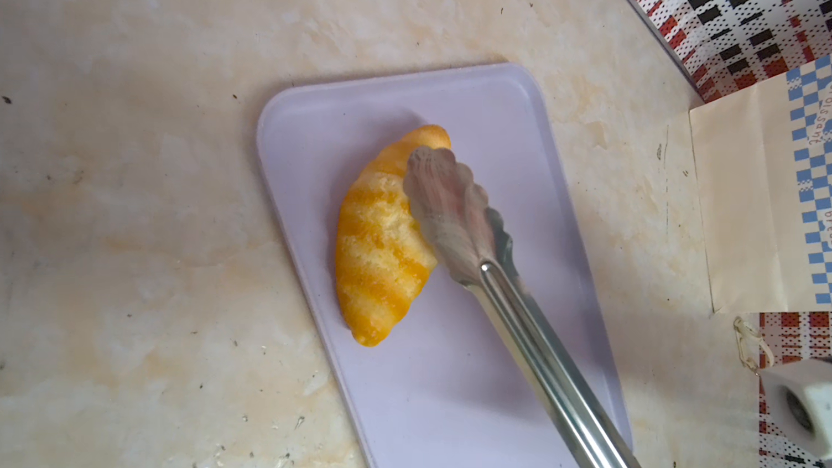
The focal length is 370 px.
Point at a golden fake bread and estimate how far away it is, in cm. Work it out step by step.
Position in the image: (384, 255)
Edge pixels: (376, 344), (399, 141)
Span in pixels = √((399 − 376)² + (344 − 141)²) = 204 px
True span ≈ 11.6 cm
Distance from the camera = focal length × true span ÷ span in pixels = 370 × 11.6 ÷ 204 = 21.0 cm
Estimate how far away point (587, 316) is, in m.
0.367
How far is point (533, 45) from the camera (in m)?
0.358
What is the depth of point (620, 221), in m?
0.420
